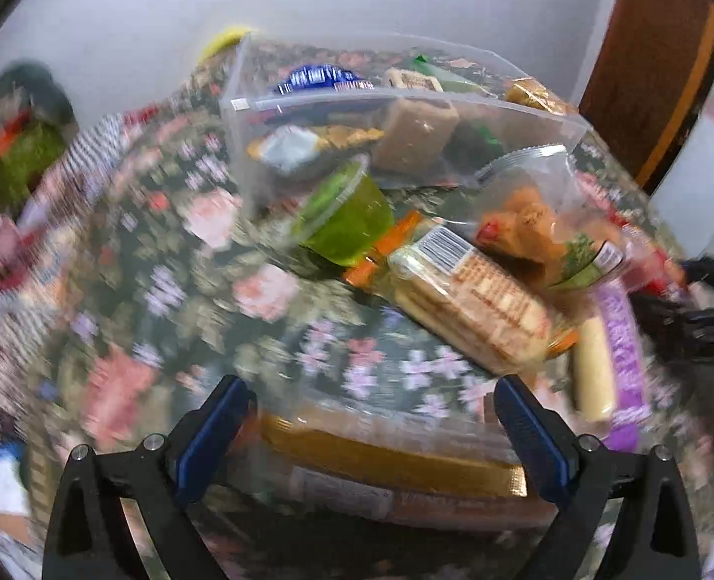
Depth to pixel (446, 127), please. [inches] 6.2 inches.
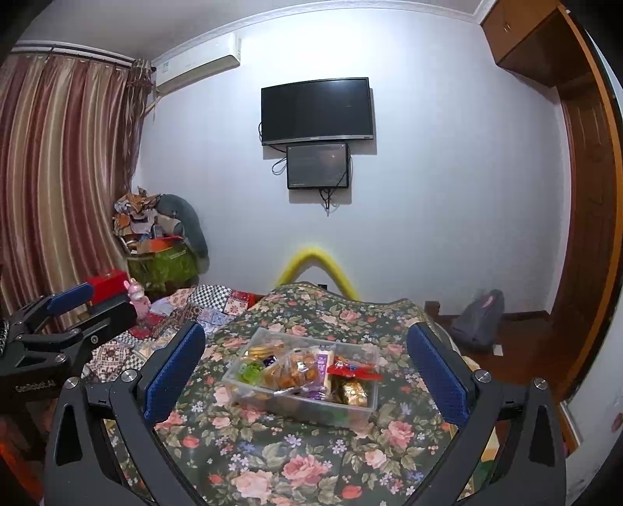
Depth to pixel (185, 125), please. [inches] 63.1 inches.
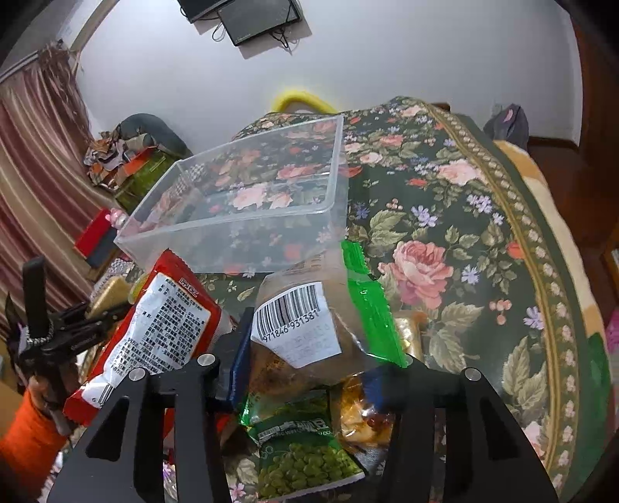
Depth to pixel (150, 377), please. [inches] 2.5 inches.
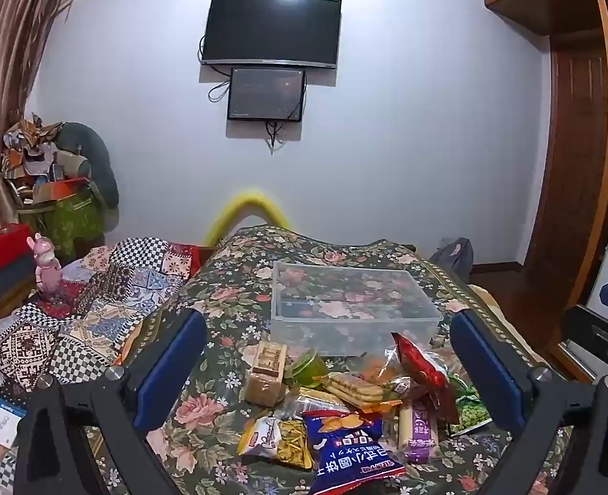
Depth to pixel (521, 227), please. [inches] 75.3 inches.
